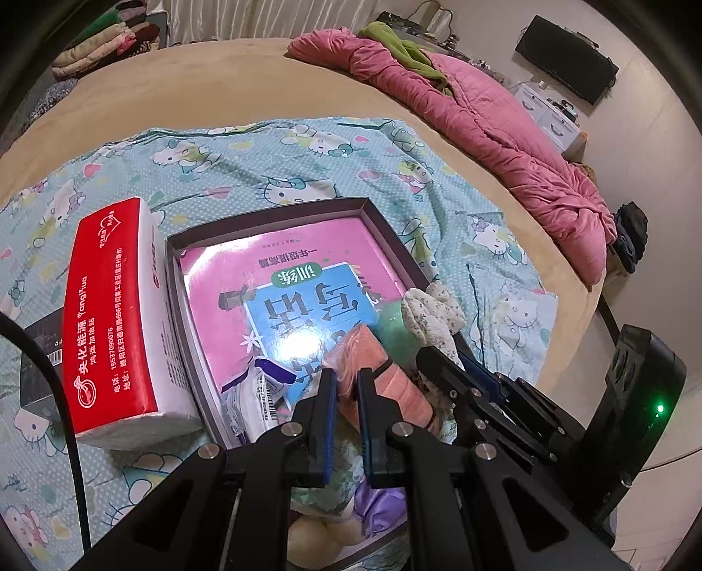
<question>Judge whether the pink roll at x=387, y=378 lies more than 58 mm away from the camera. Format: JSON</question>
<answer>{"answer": true}</answer>
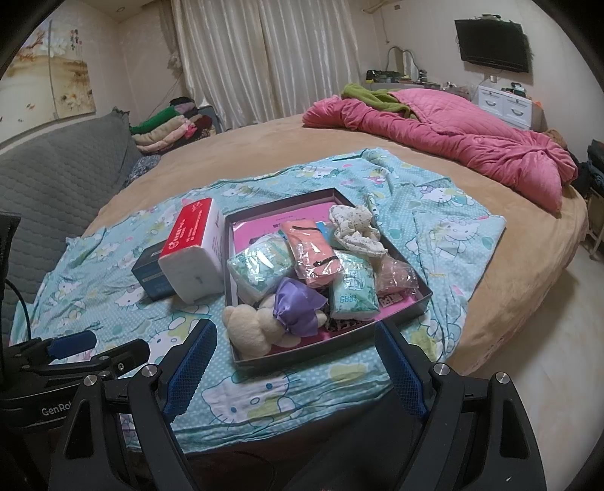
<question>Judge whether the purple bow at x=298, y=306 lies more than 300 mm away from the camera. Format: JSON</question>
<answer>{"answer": false}</answer>
